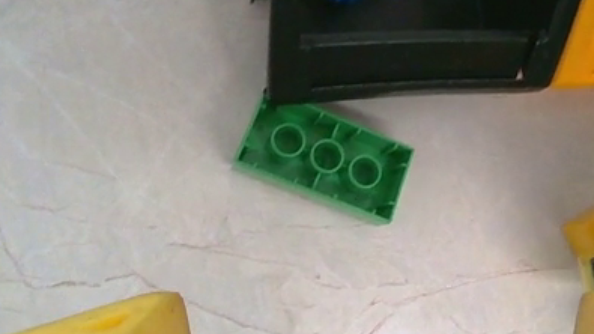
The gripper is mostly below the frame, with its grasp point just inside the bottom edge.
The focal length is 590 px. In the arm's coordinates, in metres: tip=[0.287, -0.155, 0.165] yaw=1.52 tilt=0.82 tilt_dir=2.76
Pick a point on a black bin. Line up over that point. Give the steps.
Black bin: at (417, 56)
Spot straight below the gripper: (255, 306)
Offset right in the picture ≈ 0.050 m
Offset up in the picture ≈ 0.091 m
Picture right, in the arm's axes = (cos(yaw), sin(yaw)) = (cos(1.52), sin(1.52)) = (0.051, 0.999)
Picture up, in the arm's axes = (-sin(yaw), cos(yaw)) = (-0.999, 0.051)
Move = offset right × picture right + offset up × picture up = 0.050 × (0.051, 0.999) + 0.091 × (-0.999, 0.051) = (-0.088, 0.055) m
Target = tip + move = (0.287, -0.155) + (-0.088, 0.055) = (0.199, -0.100) m
Distance to move = √((-0.088)² + 0.055²) = 0.104 m
Lined up before the move (within 0.02 m)? 0.104 ≥ 0.02, so no
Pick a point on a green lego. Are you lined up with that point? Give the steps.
Green lego: at (325, 161)
Spot straight below the gripper: (255, 306)
Offset right in the picture ≈ 0.021 m
Offset up in the picture ≈ 0.053 m
Picture right, in the arm's axes = (cos(yaw), sin(yaw)) = (cos(1.52), sin(1.52)) = (0.051, 0.999)
Picture up, in the arm's axes = (-sin(yaw), cos(yaw)) = (-0.999, 0.051)
Move = offset right × picture right + offset up × picture up = 0.021 × (0.051, 0.999) + 0.053 × (-0.999, 0.051) = (-0.052, 0.024) m
Target = tip + move = (0.287, -0.155) + (-0.052, 0.024) = (0.235, -0.131) m
Distance to move = √((-0.052)² + 0.024²) = 0.057 m
Lined up (within 0.02 m)? 0.057 ≥ 0.02, so no
